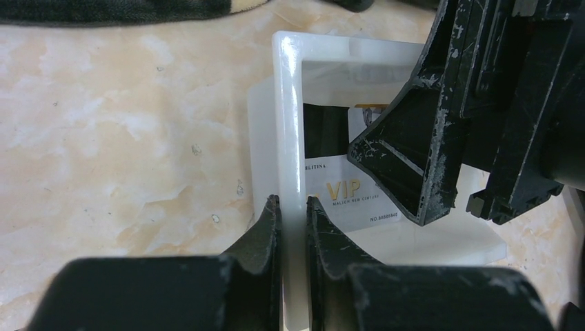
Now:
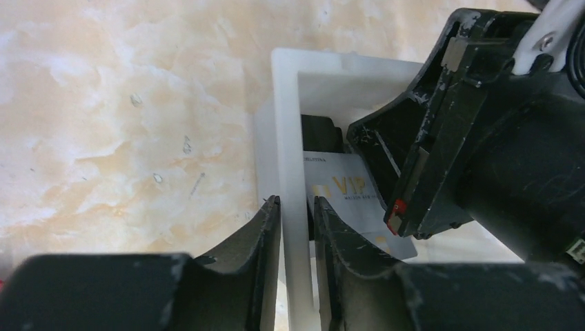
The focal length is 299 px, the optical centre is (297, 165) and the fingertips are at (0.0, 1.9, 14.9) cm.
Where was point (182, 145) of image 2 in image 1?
[236, 187]
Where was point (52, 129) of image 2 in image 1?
[127, 177]
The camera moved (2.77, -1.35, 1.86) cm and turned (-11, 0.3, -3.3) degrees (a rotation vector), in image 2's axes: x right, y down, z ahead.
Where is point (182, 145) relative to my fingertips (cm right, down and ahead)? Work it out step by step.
Match in image 1: (236, 187)
Lens distortion: small
Without the rotation = (236, 187) rotated by (11, -0.3, 3.3) degrees = (235, 126)
Disparity in x = 235 - 182 = 53 px
Pixels from centre = 235 - 297 = -62 px
Depth = (focal length * move right - pixels from centre * move ahead) / disparity = (299 * 2.77 - (-62) * 1.86) / 53 = (828.23 - (-115.32)) / 53 = 943.55 / 53 = 17.8 cm
Right of the camera = (x - centre x) * depth / focal length = (182 - 297) * 17.8 / 299 = -6.8 cm
Down from the camera = (y - centre y) * depth / focal length = (145 - 165) * 17.8 / 299 = -1.2 cm
Offset = (right, down, depth) - fingertips = (-6.8, -1.2, 17.8) - (0.0, 1.9, 14.9) = (-6.8, -3.1, 2.9) cm
Between the fingers? no
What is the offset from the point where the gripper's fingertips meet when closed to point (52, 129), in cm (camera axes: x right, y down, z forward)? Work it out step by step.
Match in image 1: (127, 177)
Lens distortion: small
Without the rotation = (127, 177) rotated by (11, -0.3, 3.3) degrees = (124, 109)
Disparity in x = 124 - 52 = 72 px
Pixels from centre = 124 - 297 = -173 px
Depth = (focal length * move right - pixels from centre * move ahead) / disparity = (299 * 2.77 - (-173) * 1.86) / 72 = (828.23 - (-321.78)) / 72 = 1150.01 / 72 = 16.0 cm
Right of the camera ≈ -13.3 cm
Down from the camera ≈ -1.9 cm
Offset = (right, down, depth) - fingertips = (-13.3, -1.9, 16.0) - (0.0, 1.9, 14.9) = (-13.3, -3.8, 1.1) cm
Between the fingers? no
